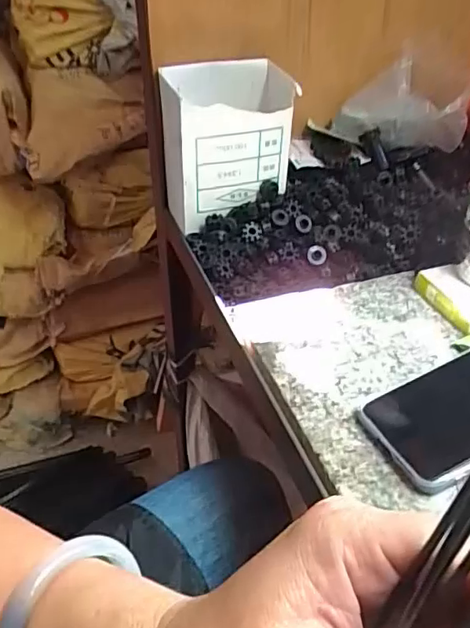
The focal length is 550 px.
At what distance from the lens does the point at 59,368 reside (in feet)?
4.44

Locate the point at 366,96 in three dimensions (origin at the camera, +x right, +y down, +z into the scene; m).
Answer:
(0.141, -0.233, 0.594)

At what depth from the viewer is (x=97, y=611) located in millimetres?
194

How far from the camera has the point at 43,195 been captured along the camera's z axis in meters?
1.08

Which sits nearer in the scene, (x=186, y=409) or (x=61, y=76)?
(x=186, y=409)

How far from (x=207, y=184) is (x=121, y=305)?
0.79 m

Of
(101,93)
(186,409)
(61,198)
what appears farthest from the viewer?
(61,198)

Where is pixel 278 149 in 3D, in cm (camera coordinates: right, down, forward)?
(4.4, -16.6, 55.7)

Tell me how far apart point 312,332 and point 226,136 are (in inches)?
8.36

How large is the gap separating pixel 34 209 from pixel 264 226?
0.66 meters

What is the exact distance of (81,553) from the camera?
23.4 centimetres

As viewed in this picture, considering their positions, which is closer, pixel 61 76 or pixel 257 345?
pixel 257 345

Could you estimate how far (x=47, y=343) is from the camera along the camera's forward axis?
130.6 centimetres

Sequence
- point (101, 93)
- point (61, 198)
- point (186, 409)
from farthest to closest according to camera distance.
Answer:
point (61, 198)
point (101, 93)
point (186, 409)

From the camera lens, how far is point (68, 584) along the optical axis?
20.9 cm

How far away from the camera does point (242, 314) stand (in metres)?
0.48

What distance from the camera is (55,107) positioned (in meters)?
0.95

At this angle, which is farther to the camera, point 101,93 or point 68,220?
point 68,220

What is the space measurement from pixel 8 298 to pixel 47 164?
329 mm

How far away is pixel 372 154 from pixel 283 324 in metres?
0.26

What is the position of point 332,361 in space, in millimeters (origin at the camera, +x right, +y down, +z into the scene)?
(74, 36, 422)

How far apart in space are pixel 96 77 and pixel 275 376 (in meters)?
0.80

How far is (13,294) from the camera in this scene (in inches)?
44.47
